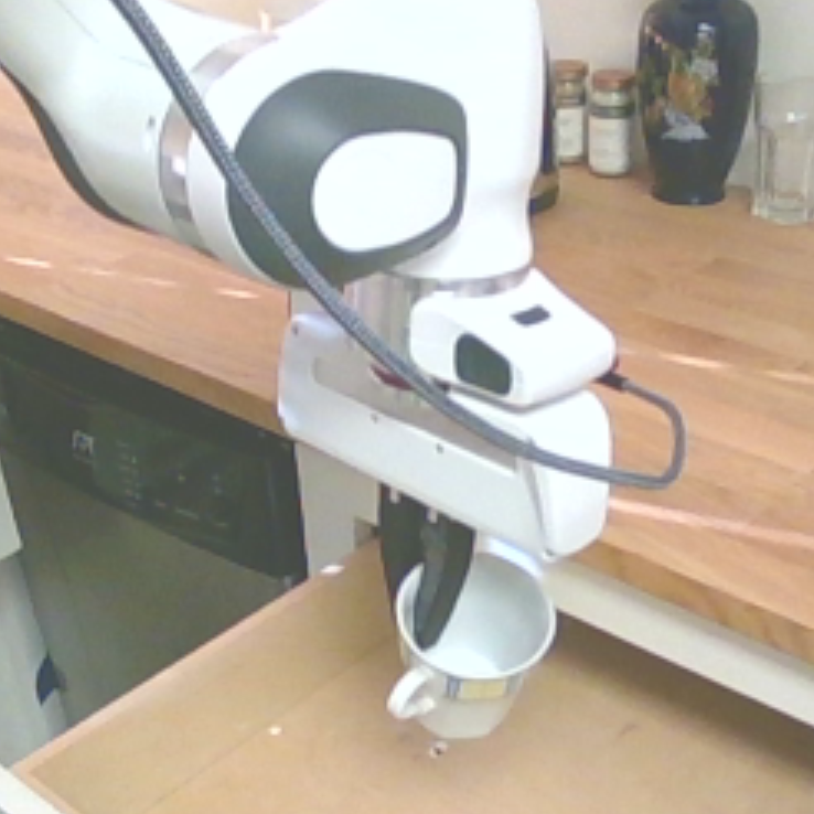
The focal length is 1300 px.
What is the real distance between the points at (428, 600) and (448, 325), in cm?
17.0
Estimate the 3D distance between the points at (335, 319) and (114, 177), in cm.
14.5
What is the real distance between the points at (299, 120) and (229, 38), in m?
0.068
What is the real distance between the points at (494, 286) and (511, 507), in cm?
10.3
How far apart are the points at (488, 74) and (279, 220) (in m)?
0.117
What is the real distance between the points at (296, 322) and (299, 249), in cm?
17.9
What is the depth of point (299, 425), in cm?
69.5
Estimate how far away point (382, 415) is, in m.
0.647
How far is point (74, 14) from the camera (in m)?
0.519
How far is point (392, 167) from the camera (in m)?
0.497
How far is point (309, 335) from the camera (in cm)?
66.5
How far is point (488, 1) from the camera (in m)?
0.523
